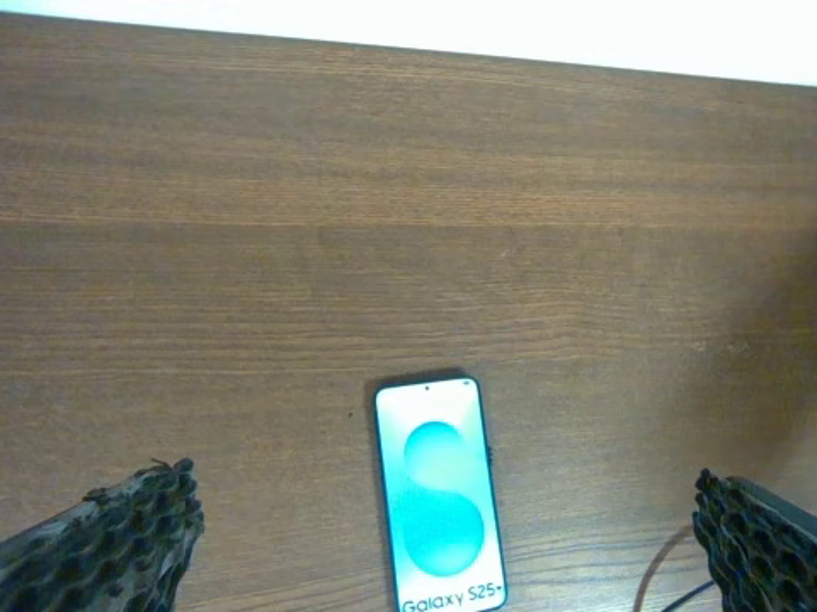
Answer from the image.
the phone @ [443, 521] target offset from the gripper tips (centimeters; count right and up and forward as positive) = -1.0, -22.3, 20.1
